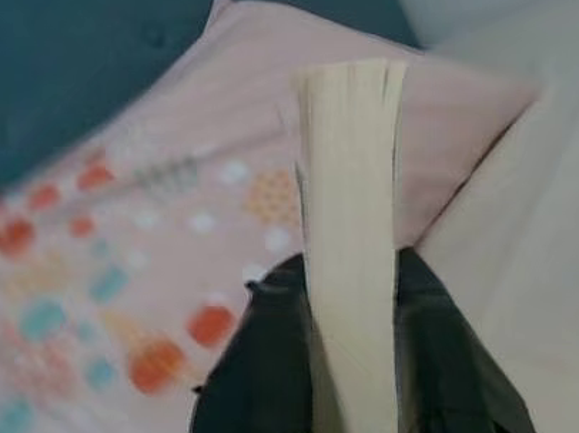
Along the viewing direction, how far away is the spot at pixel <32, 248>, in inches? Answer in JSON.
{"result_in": 17.2}

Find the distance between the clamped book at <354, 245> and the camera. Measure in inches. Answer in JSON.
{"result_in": 3.6}

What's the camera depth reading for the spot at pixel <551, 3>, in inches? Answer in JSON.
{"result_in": 30.2}

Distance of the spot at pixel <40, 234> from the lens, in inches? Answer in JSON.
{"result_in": 17.5}

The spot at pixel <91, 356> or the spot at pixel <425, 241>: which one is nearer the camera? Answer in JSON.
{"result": "spot at pixel <91, 356>"}

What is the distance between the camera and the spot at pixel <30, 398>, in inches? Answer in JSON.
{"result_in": 14.1}

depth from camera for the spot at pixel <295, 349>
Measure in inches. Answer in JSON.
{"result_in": 3.1}

